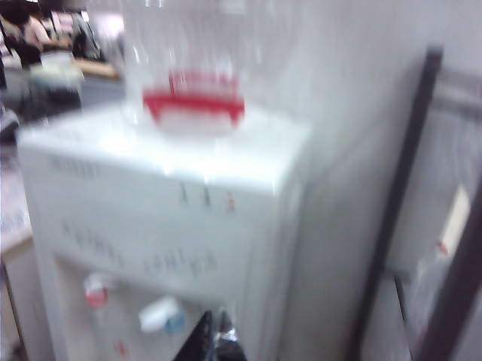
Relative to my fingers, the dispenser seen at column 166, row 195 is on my left.
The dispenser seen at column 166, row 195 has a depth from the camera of 33.7 centimetres.
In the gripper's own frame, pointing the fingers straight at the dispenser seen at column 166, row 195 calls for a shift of 7.3 centimetres to the left and 10.8 centimetres down.
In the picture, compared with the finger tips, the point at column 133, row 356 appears lower.
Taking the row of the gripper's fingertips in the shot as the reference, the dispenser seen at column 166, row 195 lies above it.
